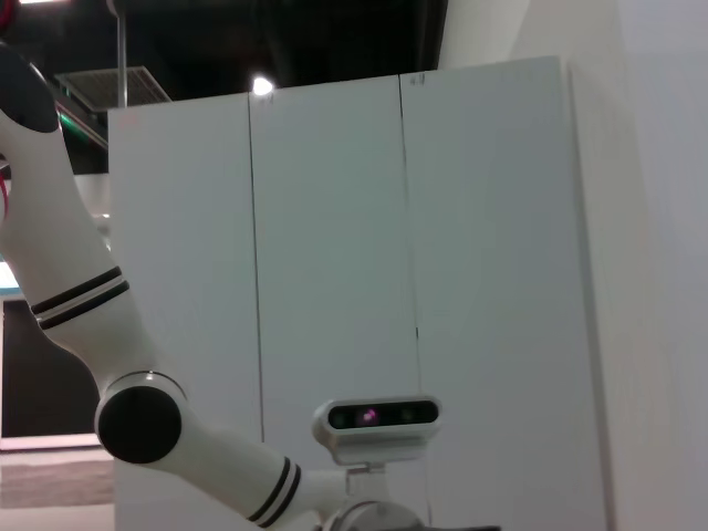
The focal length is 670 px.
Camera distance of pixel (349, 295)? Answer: 1.342 m
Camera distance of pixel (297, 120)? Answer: 1.407 m
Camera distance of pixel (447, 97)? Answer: 1.385 m
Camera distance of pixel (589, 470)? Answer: 1.253 m
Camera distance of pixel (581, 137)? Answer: 1.251 m
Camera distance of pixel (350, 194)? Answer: 1.373 m
